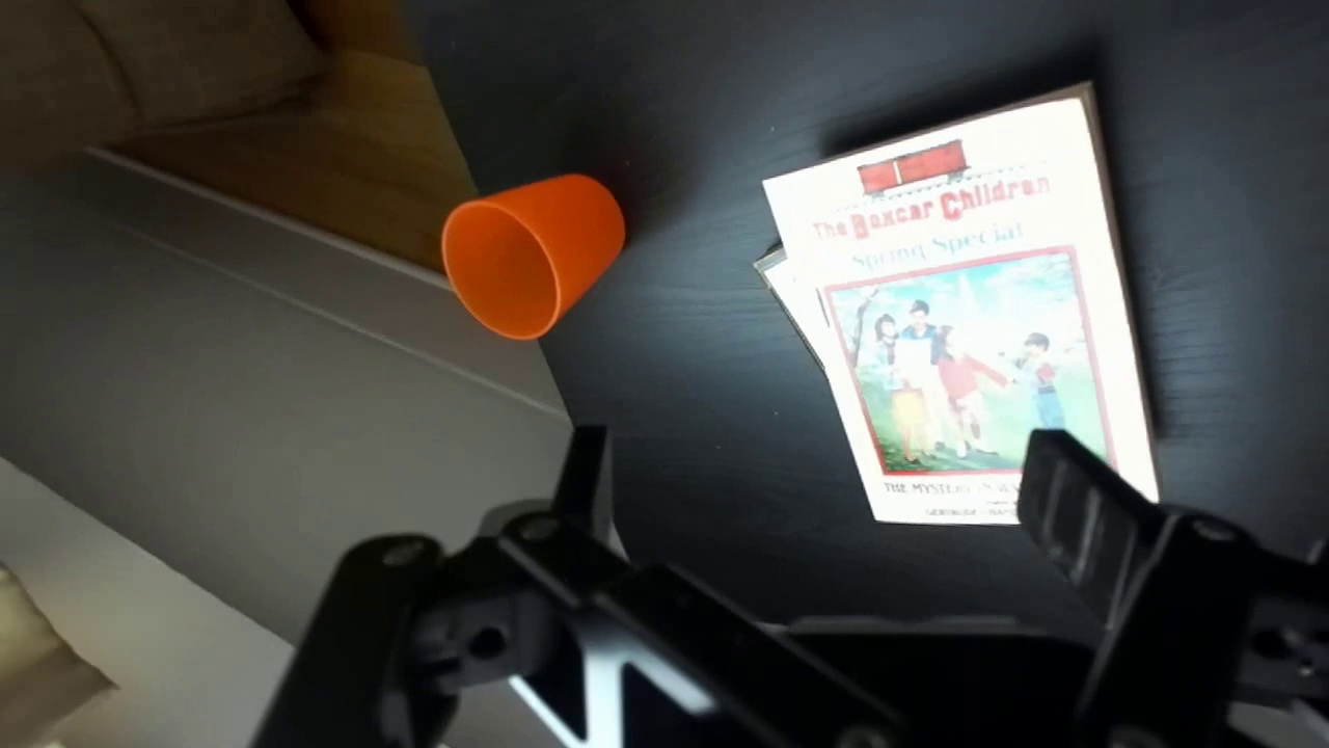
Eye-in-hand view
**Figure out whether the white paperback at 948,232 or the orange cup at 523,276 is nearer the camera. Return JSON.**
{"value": "white paperback"}

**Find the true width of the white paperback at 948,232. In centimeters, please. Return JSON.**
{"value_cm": 13}

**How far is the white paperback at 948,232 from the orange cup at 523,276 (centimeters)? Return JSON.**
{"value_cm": 23}

